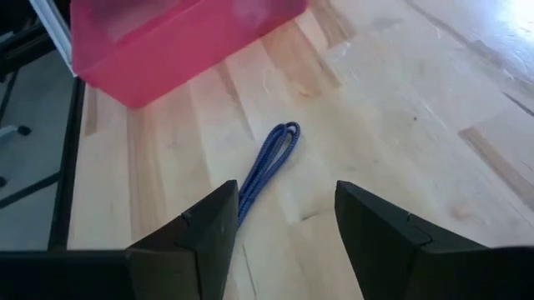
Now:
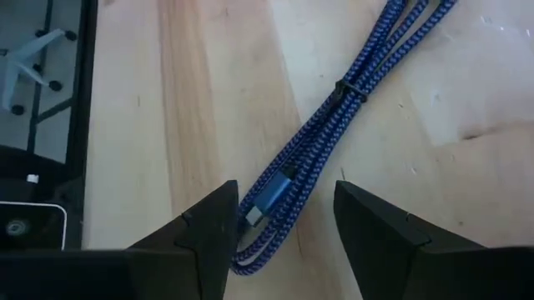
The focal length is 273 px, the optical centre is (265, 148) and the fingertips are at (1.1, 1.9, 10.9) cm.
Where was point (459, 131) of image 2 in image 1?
[299, 215]
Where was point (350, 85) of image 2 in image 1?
[242, 194]
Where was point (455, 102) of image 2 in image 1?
[298, 199]
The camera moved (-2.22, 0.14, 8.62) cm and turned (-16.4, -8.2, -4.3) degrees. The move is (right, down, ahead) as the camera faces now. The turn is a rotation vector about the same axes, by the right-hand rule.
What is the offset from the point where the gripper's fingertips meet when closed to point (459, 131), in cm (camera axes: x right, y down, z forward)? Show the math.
In image 1: (299, 215)
Lens distortion: small
With the camera's turn undone = (299, 215) rotated by (16.4, 8.2, 4.3) degrees = (336, 140)
Parallax in x = 336 - 459 = -123 px
Pixels from centre = 336 - 265 = 71 px
Depth = (focal length × move right - pixels from centre × move ahead) / parallax = (273 × (-2.22) - 71 × 8.62) / (-123) = (-606.06 - 612.02) / (-123) = -1218.08 / (-123) = 9.9 cm
Right of the camera ≈ 7.2 cm
Down from the camera ≈ -0.6 cm
From the fingertips = (right, down, depth) - fingertips = (7.2, -0.6, 9.9) - (1.1, 1.9, 10.9) = (6.1, -2.5, -1.0) cm
Between the fingers? no
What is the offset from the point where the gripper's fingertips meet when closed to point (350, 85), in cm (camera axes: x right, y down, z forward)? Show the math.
In image 1: (242, 194)
Lens distortion: small
With the camera's turn undone = (242, 194) rotated by (16.4, 8.2, 4.3) degrees = (281, 115)
Parallax in x = 281 - 350 = -69 px
Pixels from centre = 281 - 265 = 16 px
Depth = (focal length × move right - pixels from centre × move ahead) / parallax = (273 × (-2.22) - 16 × 8.62) / (-69) = (-606.06 - 137.92) / (-69) = -743.98 / (-69) = 10.8 cm
Right of the camera = (x - centre x) × depth / focal length = (350 - 265) × 10.8 / 273 = 3.4 cm
Down from the camera = (y - centre y) × depth / focal length = (85 - 148) × 10.8 / 273 = -2.5 cm
From the fingertips = (right, down, depth) - fingertips = (3.4, -2.5, 10.8) - (1.1, 1.9, 10.9) = (2.3, -4.4, -0.1) cm
Between the fingers? no
